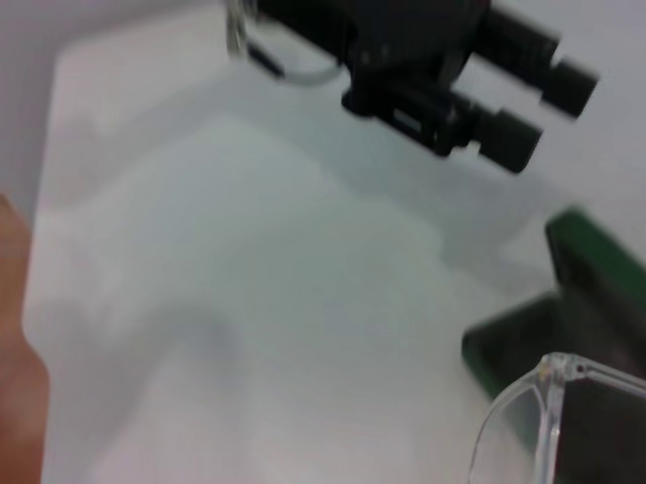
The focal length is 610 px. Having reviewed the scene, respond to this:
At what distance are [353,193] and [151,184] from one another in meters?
0.161

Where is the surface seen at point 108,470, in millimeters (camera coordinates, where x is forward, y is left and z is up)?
(322, 115, -118)

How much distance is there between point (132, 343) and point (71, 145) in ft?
0.761

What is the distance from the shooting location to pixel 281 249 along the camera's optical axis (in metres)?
0.411

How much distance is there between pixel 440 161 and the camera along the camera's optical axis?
44.6 centimetres

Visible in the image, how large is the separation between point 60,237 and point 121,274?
7.1 centimetres

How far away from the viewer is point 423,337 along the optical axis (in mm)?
350

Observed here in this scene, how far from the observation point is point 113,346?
0.377 m

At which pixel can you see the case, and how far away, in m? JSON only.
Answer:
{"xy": [591, 268], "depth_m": 0.285}

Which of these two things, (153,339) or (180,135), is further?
(180,135)

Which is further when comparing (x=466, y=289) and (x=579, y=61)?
(x=579, y=61)

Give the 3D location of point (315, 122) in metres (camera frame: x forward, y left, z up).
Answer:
(0.499, 0.012, 0.100)

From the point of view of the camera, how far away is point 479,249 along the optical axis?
1.269 ft

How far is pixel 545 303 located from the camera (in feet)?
1.122

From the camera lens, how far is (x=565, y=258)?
0.305 metres

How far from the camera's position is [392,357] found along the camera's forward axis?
0.344 meters

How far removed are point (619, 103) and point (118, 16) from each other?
1.616ft

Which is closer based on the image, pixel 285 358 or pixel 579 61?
pixel 285 358
